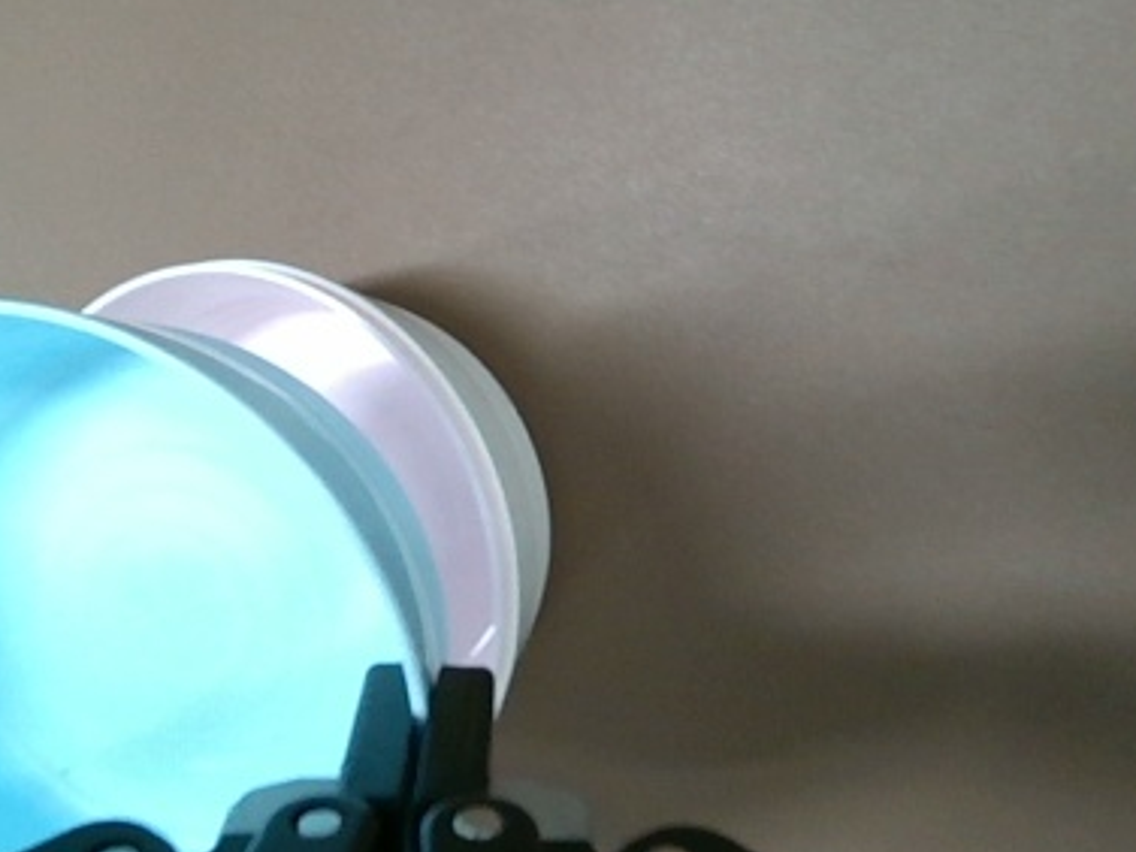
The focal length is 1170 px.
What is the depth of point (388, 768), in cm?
13.1
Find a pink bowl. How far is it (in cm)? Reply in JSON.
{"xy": [330, 327], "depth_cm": 25.7}
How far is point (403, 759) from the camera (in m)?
0.134
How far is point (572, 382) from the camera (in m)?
0.256
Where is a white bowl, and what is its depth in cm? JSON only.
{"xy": [509, 478], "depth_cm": 24.4}
